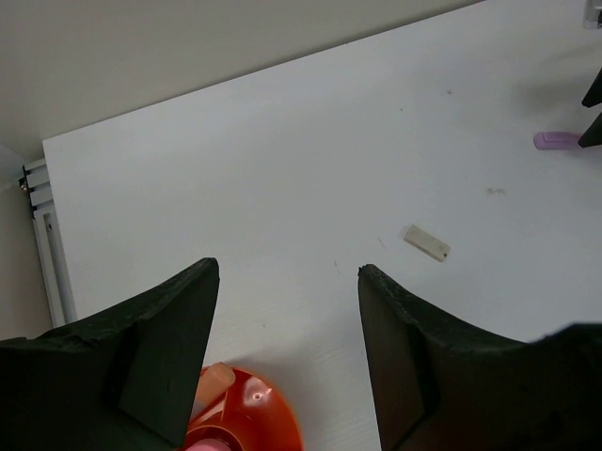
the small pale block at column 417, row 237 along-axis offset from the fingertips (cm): 20
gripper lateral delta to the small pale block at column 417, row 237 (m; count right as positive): 0.15
